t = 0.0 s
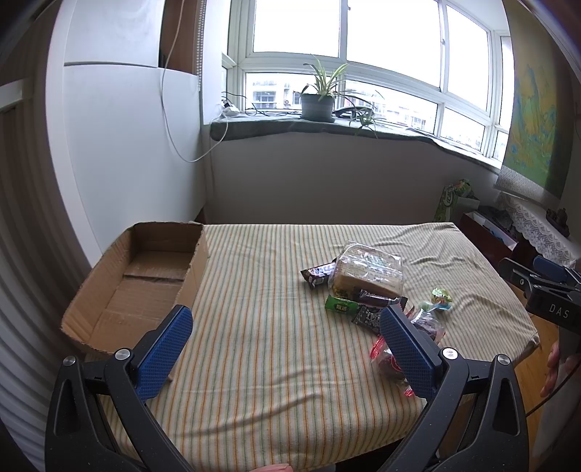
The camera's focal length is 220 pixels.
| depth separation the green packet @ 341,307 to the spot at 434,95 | 90 cm |
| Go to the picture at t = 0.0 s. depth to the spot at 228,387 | 20 cm |
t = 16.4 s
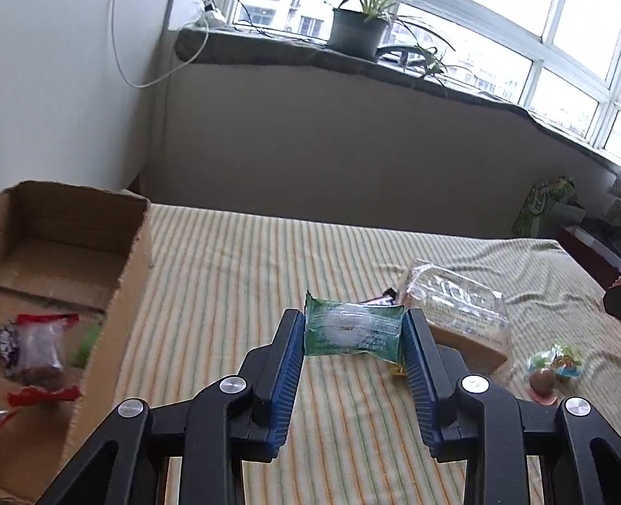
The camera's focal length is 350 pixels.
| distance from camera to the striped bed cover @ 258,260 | 34 cm |
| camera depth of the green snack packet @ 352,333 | 12 cm |
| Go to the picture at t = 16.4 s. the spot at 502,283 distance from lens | 40 cm |
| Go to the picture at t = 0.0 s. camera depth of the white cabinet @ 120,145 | 30 cm |
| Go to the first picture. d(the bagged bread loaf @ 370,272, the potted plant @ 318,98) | 73 cm |
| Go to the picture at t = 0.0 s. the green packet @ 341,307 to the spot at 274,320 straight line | 9 cm |
